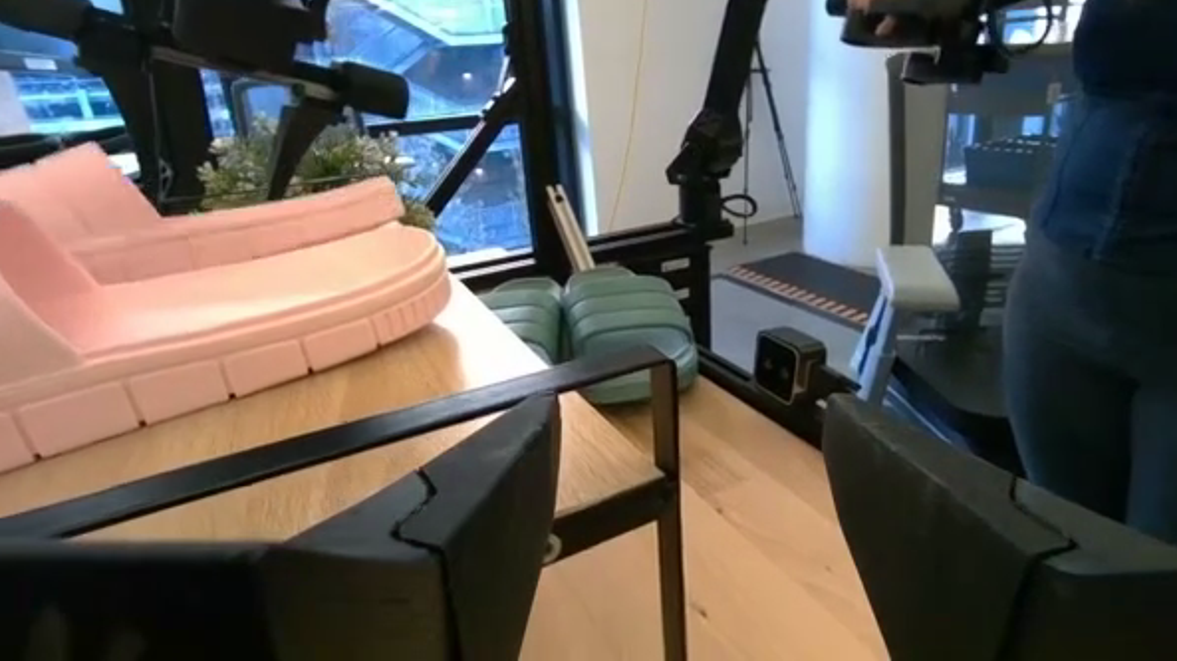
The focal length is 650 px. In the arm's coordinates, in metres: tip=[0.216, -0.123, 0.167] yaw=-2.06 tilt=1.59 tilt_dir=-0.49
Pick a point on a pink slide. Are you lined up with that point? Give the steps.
Pink slide: at (124, 354)
Going straight down, the gripper lands: below the picture
Offset right in the picture ≈ -0.165 m
Offset up in the picture ≈ 0.079 m
Picture right, in the arm's axes = (cos(yaw), sin(yaw)) = (cos(-2.06), sin(-2.06)) = (-0.470, -0.883)
Picture up, in the arm's axes = (-sin(yaw), cos(yaw)) = (0.883, -0.470)
Move = offset right × picture right + offset up × picture up = -0.165 × (-0.470, -0.883) + 0.079 × (0.883, -0.470) = (0.147, 0.109) m
Target = tip + move = (0.216, -0.123) + (0.147, 0.109) = (0.363, -0.014) m
Length of the move = √(0.147² + 0.109²) = 0.183 m
Lined up (within 0.02 m)? 0.183 ≥ 0.02, so no
